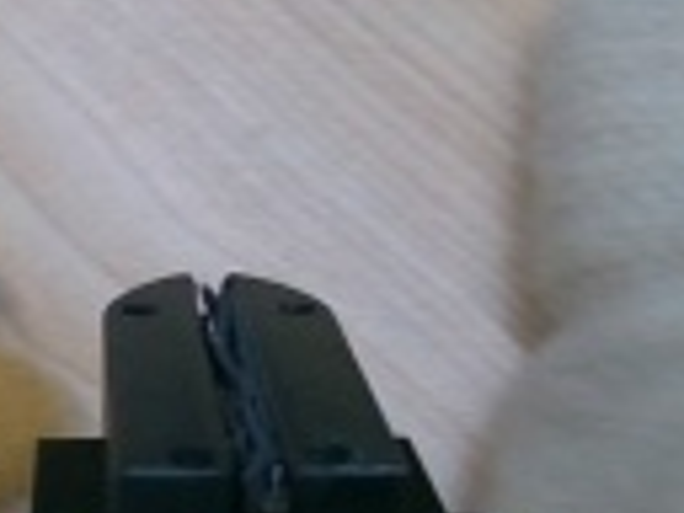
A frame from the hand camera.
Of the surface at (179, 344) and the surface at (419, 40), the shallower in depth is the surface at (179, 344).
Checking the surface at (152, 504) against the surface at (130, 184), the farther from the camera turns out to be the surface at (130, 184).
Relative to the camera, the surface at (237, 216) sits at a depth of 0.164 metres.
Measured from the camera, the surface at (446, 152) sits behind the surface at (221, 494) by 0.095 metres.
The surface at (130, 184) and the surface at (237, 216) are 0.016 metres apart.
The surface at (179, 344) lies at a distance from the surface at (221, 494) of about 0.020 metres.
